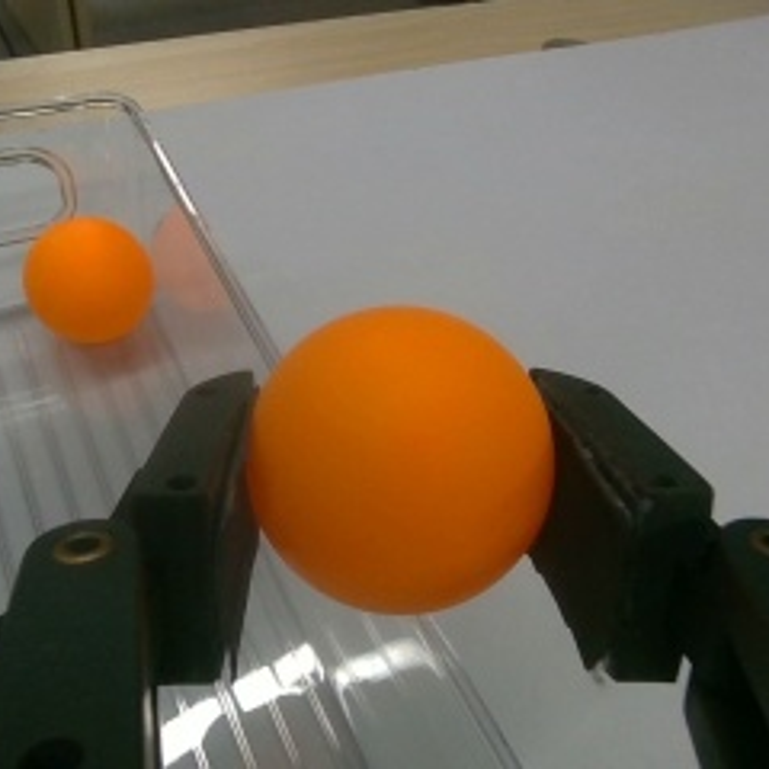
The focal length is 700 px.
Q: the orange ball at pixel (402, 450), width
In cm, please. No need to be exact. Answer in JSON.
A: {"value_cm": 3}
